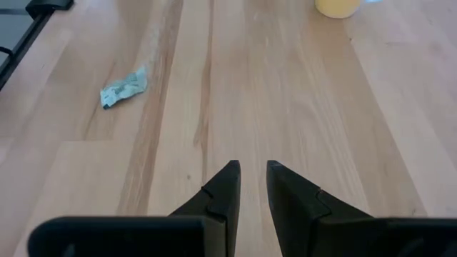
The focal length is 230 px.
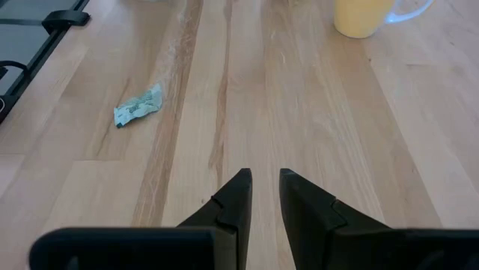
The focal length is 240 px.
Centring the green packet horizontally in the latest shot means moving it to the right.
